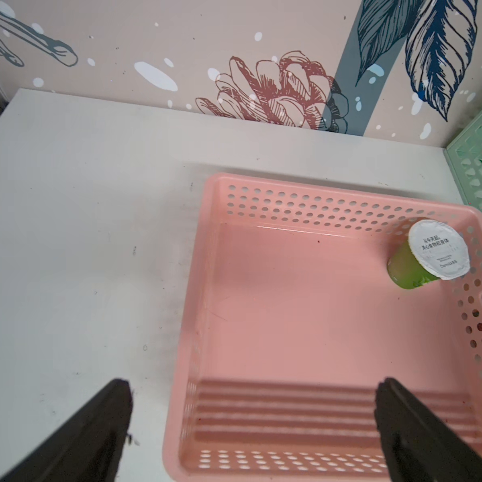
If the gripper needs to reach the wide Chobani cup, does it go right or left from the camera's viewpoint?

right

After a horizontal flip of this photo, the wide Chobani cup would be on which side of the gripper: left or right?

left

